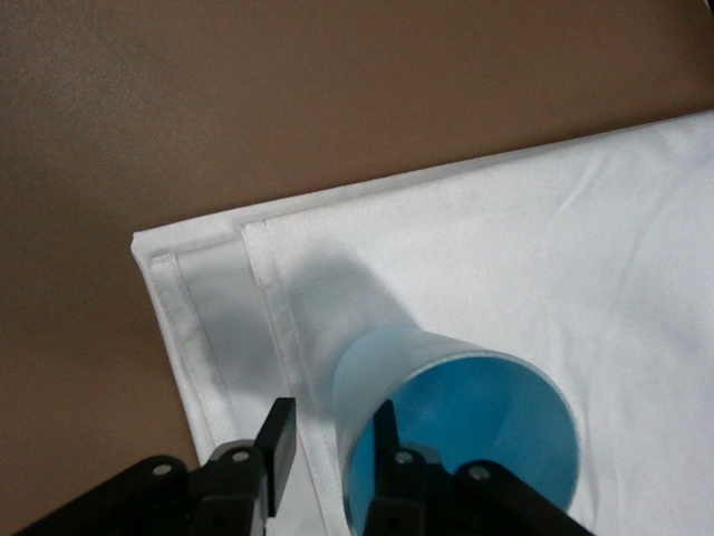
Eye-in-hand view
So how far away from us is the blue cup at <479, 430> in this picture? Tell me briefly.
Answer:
Roughly 193 mm from the viewpoint.
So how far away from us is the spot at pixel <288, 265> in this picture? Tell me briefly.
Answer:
Roughly 218 mm from the viewpoint.
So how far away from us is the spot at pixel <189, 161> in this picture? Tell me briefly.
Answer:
Roughly 211 mm from the viewpoint.
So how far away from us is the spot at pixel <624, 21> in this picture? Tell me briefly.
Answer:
Roughly 250 mm from the viewpoint.
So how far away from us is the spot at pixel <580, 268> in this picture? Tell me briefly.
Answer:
Roughly 257 mm from the viewpoint.
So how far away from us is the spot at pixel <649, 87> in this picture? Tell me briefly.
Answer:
Roughly 256 mm from the viewpoint.
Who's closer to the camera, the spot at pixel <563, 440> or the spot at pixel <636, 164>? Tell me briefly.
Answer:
I'd say the spot at pixel <563, 440>.
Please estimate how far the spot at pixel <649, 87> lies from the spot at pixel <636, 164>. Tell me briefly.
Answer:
roughly 46 mm
